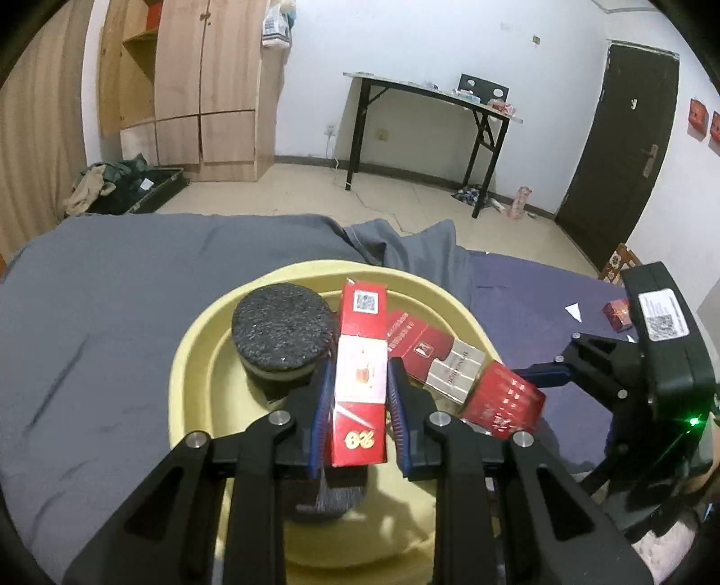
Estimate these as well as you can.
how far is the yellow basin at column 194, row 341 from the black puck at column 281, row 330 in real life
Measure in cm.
Approx. 8.1 cm.

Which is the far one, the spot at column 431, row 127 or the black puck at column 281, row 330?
The spot at column 431, row 127.

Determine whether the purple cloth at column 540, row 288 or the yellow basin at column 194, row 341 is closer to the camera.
The yellow basin.

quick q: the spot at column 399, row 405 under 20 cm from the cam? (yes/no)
Yes.

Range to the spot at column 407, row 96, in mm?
Approx. 1444 mm.

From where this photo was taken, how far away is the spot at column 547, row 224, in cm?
Approx. 189.1 cm.

